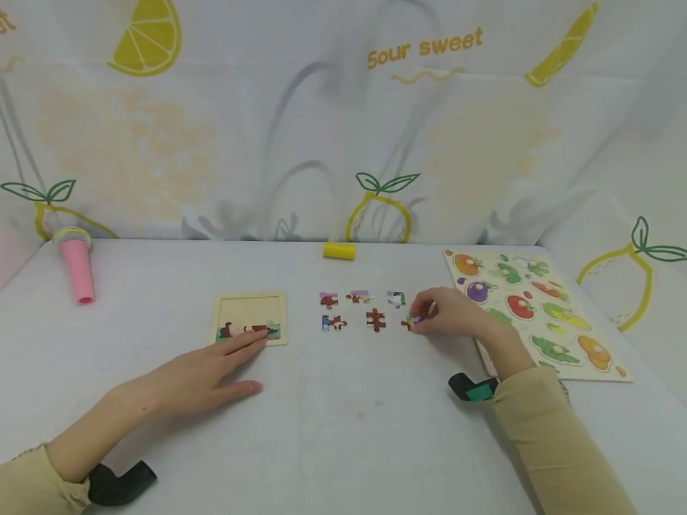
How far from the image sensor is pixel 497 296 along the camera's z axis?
0.580 meters

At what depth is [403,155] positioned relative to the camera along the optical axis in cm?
56.2

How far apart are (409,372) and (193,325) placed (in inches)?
12.34

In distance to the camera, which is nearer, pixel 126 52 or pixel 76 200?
pixel 126 52

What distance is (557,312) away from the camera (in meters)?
0.561

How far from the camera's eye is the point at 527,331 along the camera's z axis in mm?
533

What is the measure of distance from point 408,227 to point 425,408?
1.215 ft

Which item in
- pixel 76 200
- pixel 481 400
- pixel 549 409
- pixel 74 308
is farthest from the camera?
pixel 76 200

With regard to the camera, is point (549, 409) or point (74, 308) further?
point (74, 308)

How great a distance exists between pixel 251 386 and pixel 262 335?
0.084 meters

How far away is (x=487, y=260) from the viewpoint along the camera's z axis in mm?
648

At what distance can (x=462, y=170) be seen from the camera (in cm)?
59.5

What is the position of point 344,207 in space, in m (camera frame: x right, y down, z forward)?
(0.002, -0.105, 0.635)

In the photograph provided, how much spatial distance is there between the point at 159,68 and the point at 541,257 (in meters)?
0.724

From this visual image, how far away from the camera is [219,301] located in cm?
52.1

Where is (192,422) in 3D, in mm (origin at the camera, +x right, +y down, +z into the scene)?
(-171, 208, 381)

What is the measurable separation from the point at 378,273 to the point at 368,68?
1.167 feet

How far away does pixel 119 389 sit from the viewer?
31.8cm

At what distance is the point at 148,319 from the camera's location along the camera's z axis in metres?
0.480

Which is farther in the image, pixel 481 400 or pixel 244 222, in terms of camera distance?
pixel 244 222

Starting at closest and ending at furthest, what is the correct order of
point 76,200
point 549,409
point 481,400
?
point 549,409
point 481,400
point 76,200

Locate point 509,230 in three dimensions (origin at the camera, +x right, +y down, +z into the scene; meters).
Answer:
(0.339, -0.062, 0.688)

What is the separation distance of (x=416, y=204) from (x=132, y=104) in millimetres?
475
